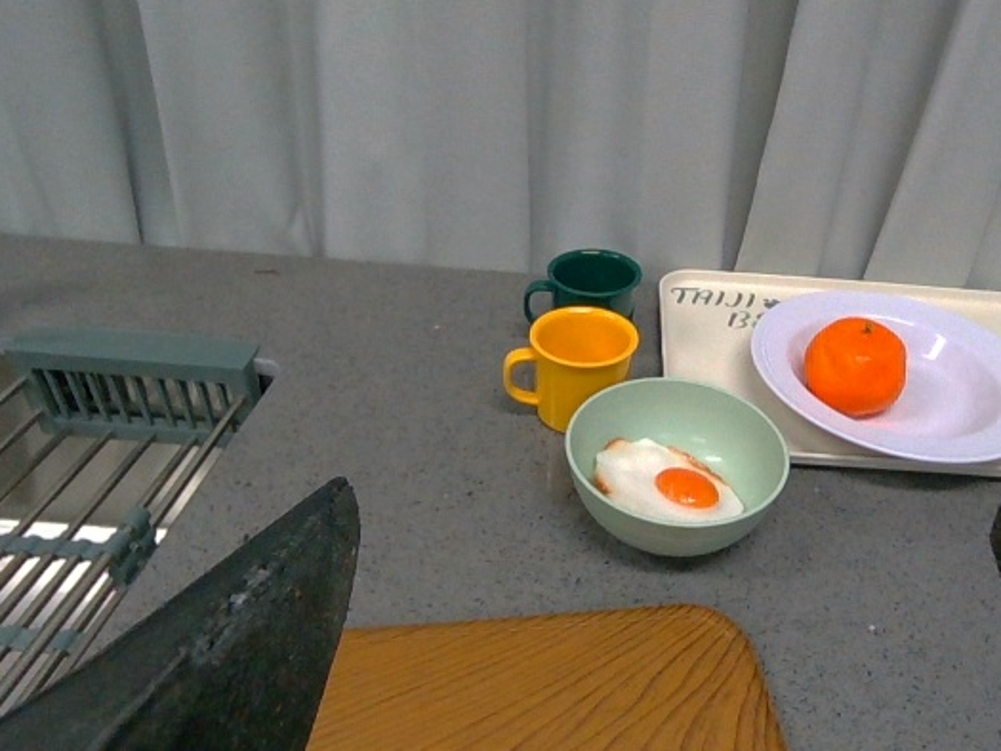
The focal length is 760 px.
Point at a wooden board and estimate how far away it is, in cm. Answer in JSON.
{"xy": [607, 710], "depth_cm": 36.0}
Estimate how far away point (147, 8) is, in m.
0.627
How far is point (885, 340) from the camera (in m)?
0.564
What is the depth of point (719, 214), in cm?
71.2
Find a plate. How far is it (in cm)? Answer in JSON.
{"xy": [971, 405], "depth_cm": 60.6}
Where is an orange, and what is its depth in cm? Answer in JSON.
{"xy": [853, 357], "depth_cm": 55.4}
